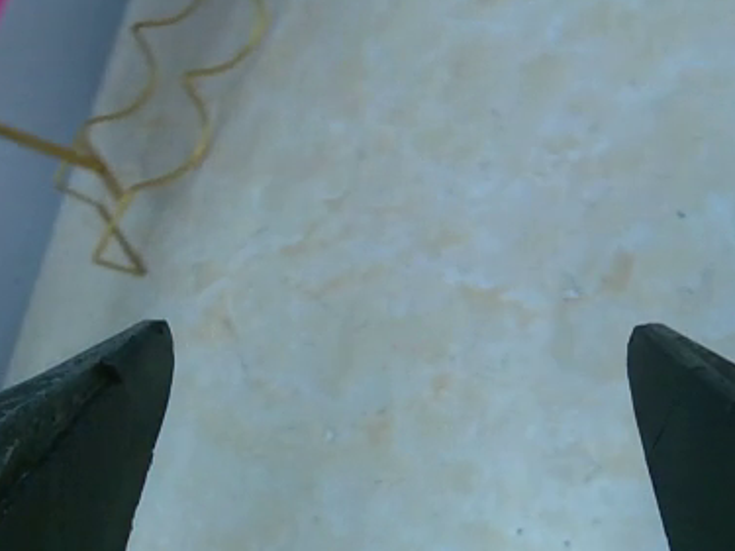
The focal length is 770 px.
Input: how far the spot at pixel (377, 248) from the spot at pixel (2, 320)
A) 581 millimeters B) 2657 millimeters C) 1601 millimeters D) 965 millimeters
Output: A)
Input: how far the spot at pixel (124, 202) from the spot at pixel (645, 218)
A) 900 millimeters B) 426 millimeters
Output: B)
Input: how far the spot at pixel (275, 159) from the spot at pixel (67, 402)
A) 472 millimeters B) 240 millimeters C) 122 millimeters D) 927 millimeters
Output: A)
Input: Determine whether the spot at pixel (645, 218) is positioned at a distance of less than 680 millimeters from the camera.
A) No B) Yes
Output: B)
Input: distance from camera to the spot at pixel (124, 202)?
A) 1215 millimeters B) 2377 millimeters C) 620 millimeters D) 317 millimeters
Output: C)
